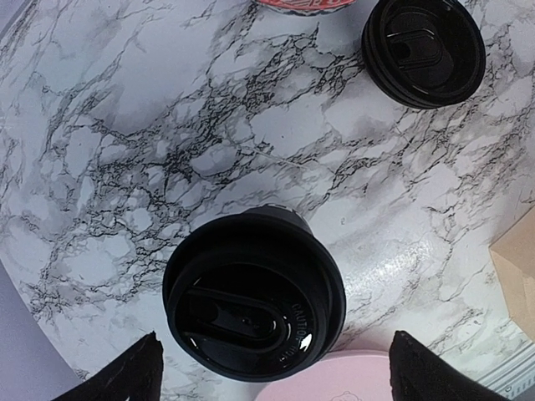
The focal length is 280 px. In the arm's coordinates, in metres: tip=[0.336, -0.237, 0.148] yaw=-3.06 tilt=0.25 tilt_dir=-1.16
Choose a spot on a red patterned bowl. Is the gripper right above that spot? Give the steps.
Red patterned bowl: at (314, 10)
Spot straight below the gripper: (279, 324)
Gap right in the image ≈ 0.020 m
Gap up in the image ≈ 0.161 m
Image right, in the arm's axes = (cos(yaw), sin(yaw)) = (cos(-3.06), sin(-3.06)) = (-0.997, -0.082)
Image up, in the arm's axes = (-sin(yaw), cos(yaw)) = (0.082, -0.997)
Move = gap right × image right + gap up × image up = 0.020 × (-0.997, -0.082) + 0.161 × (0.082, -0.997) = (-0.007, -0.162) m
Goal = tip + move = (0.336, -0.237) + (-0.007, -0.162) = (0.329, -0.399) m
Length of the move = √((-0.007)² + (-0.162)²) = 0.162 m
Lined up (within 0.02 m)? 0.162 ≥ 0.02, so no
